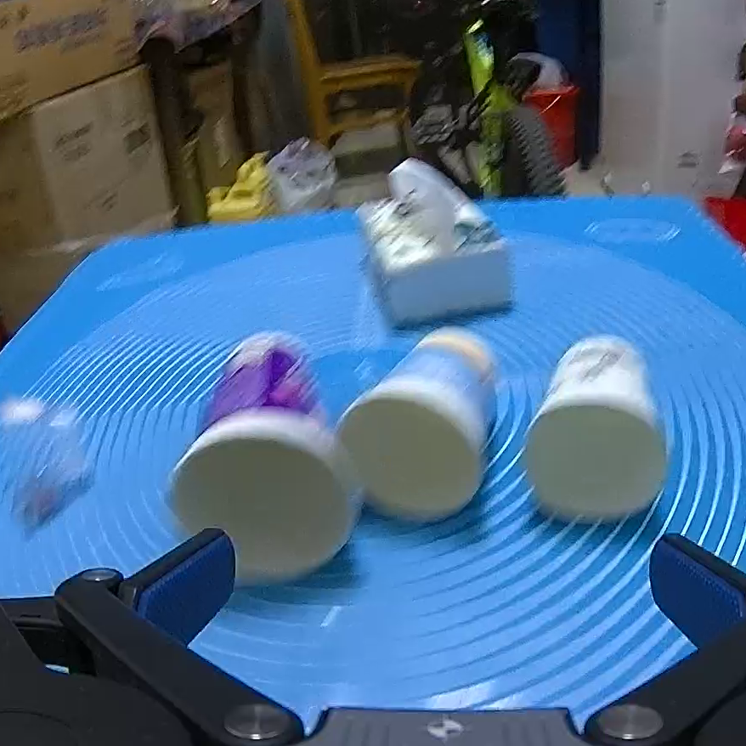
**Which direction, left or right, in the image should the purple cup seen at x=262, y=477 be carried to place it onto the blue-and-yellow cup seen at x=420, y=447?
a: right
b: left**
a

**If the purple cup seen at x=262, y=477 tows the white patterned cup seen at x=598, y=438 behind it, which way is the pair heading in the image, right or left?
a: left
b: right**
a

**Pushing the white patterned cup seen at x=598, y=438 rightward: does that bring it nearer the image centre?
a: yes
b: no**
b

